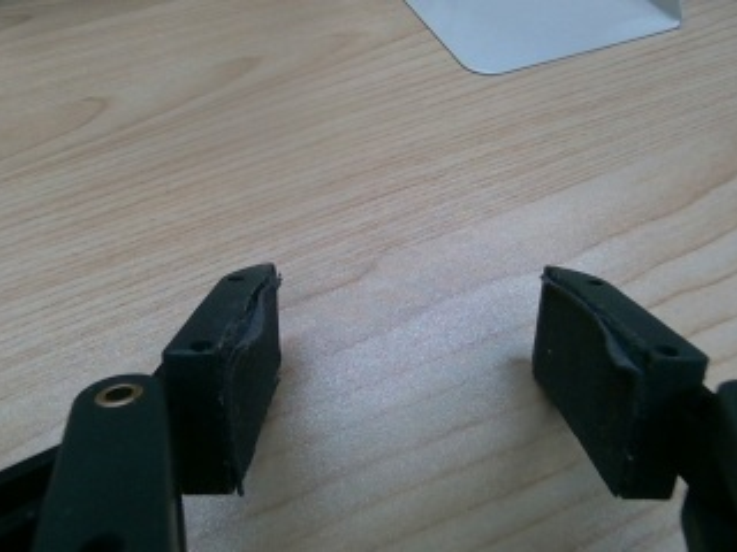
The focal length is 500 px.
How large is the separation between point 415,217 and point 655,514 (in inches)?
3.20

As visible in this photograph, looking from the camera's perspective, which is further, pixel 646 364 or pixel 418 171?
pixel 418 171

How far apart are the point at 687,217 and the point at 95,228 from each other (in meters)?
0.15

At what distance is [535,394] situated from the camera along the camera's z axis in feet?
0.34

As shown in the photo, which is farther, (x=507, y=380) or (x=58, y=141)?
(x=58, y=141)

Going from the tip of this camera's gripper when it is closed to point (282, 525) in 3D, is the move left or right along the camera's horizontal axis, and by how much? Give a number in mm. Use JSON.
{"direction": "left", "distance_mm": 24}

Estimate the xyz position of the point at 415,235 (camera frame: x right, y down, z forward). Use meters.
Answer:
(0.012, -0.010, 0.127)

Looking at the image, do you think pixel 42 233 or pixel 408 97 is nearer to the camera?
pixel 42 233

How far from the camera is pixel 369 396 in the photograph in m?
0.10

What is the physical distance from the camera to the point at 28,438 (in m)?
0.10

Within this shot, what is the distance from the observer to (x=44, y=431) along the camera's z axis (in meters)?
0.10

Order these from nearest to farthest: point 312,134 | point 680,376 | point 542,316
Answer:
point 680,376 → point 542,316 → point 312,134

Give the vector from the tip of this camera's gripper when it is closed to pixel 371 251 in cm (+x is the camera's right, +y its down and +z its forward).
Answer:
(-0.7, -1.3, 1.1)

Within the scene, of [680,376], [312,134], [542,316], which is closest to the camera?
[680,376]

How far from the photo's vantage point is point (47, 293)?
115mm

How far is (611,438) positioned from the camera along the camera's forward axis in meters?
0.07

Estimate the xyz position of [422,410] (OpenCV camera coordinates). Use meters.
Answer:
(0.011, 0.028, 0.102)

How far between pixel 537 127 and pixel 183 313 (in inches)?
4.50

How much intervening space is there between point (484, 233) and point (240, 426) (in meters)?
0.08

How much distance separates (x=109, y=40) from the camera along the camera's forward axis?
172mm

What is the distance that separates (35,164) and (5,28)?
3.04 inches

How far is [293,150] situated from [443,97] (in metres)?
0.05

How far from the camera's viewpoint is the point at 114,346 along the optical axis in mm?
108

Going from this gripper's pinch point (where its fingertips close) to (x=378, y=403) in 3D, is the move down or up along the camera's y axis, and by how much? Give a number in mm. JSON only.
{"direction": "down", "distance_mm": 20}

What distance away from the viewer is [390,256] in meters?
0.12

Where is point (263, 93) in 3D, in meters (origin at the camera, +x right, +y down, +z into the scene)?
(-0.033, -0.058, 0.158)

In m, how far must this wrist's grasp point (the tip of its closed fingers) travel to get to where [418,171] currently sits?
0.05
